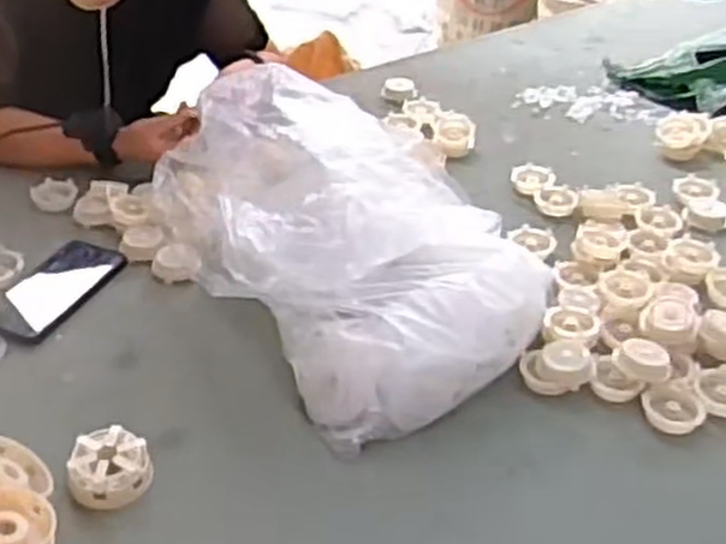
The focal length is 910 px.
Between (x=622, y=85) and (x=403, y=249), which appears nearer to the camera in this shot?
(x=403, y=249)

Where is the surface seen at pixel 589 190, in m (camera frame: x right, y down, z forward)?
(0.283, -0.102, 1.157)

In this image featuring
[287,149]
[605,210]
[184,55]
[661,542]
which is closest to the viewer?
[661,542]

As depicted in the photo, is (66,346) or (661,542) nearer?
(661,542)

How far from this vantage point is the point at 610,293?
97.9 centimetres

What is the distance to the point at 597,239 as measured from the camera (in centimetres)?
104.4

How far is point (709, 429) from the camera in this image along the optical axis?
2.742 feet

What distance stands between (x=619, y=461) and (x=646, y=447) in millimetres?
35

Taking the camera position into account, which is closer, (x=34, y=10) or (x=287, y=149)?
(x=287, y=149)

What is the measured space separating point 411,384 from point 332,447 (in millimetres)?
89

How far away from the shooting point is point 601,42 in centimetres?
159.5

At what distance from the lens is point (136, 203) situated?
1.063m

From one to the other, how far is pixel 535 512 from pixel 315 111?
1.559 ft

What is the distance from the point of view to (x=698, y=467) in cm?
81.0

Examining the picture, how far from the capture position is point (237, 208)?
865mm

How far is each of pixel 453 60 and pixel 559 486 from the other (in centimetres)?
94.7

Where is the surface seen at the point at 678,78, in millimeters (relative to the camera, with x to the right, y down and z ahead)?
(470, -289, 1383)

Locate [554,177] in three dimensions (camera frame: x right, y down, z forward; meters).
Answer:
(0.247, -0.123, 1.192)

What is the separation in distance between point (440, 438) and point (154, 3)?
2.660 ft

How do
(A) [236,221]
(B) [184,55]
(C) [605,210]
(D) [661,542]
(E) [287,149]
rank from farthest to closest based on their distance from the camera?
1. (B) [184,55]
2. (C) [605,210]
3. (E) [287,149]
4. (A) [236,221]
5. (D) [661,542]

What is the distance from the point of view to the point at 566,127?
4.361 feet

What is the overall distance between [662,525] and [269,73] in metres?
0.618

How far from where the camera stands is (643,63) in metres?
1.460
